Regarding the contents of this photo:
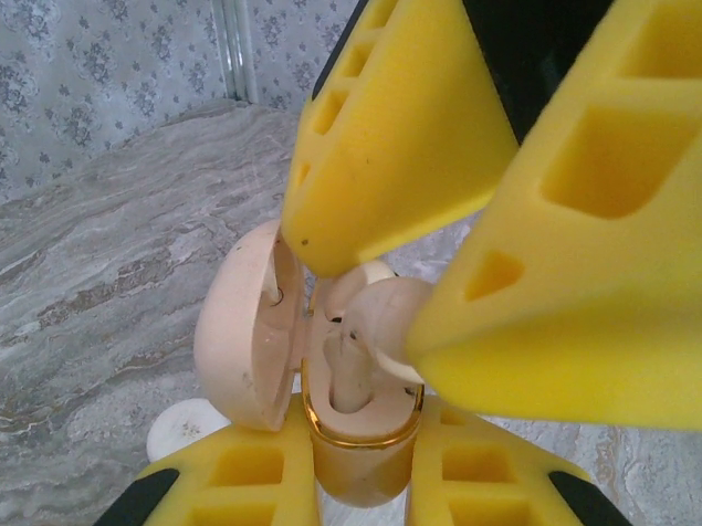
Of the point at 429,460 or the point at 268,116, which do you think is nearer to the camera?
the point at 429,460

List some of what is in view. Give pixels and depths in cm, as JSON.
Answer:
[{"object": "charging case", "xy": [329, 435], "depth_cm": 7.1}]

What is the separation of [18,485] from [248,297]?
0.925 ft

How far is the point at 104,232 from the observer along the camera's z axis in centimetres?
43.6

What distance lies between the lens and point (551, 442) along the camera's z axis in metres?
0.28

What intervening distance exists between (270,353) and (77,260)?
410 millimetres

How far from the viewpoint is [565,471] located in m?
0.06

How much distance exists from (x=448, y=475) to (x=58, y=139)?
2.050ft

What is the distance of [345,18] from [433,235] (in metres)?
0.41

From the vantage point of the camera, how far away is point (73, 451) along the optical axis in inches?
10.47

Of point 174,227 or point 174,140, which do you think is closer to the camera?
point 174,227

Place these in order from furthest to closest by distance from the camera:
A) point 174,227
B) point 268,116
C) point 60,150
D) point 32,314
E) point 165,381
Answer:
point 268,116, point 60,150, point 174,227, point 32,314, point 165,381

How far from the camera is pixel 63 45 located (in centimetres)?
50.7

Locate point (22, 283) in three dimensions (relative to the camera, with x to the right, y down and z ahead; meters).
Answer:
(-0.290, 0.018, 0.377)

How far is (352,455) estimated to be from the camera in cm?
7.0

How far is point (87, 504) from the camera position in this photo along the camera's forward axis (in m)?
0.24

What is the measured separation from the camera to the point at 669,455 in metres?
0.28

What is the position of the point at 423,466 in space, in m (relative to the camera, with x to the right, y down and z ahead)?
(0.011, 0.031, 0.065)
